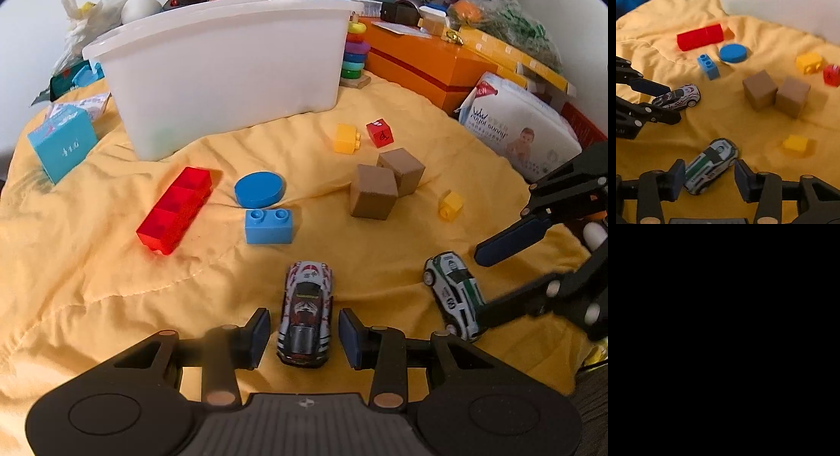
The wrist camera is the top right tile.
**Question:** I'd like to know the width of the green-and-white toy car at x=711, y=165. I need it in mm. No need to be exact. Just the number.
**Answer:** 26

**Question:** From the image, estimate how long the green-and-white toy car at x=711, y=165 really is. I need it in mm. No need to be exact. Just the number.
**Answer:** 60

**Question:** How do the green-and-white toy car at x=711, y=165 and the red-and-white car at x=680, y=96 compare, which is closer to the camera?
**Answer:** green-and-white toy car

